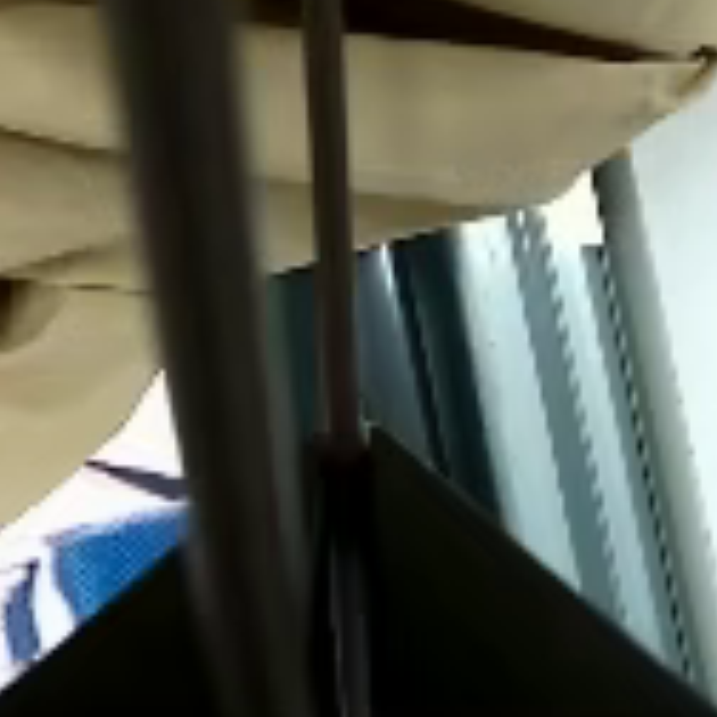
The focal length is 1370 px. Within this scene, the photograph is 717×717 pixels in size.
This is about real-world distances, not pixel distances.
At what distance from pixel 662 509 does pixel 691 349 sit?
35 mm

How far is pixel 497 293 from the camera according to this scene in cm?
28.4

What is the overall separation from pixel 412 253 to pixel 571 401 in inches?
1.85

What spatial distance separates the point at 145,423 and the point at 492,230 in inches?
3.29

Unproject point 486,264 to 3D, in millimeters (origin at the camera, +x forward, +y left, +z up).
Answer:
(283, -26, 19)

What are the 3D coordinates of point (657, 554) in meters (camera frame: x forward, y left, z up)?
(0.297, -0.064, -0.042)

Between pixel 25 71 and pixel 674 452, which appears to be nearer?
pixel 25 71

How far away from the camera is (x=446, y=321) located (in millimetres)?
279

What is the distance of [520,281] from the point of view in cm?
28.6

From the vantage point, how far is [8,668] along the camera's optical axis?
0.802 ft

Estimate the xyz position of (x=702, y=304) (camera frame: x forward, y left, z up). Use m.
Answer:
(0.302, -0.075, 0.012)

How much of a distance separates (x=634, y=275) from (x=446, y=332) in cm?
4.6

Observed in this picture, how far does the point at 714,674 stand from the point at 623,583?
30mm

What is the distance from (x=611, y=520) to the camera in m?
0.293

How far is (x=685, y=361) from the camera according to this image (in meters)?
0.300

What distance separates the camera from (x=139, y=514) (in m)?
0.252

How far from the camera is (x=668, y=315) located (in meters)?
0.298

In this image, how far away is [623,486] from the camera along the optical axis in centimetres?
29.4

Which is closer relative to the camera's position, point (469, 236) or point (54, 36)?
point (54, 36)

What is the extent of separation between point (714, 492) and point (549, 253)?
0.065 m

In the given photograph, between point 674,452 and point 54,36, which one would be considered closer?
point 54,36
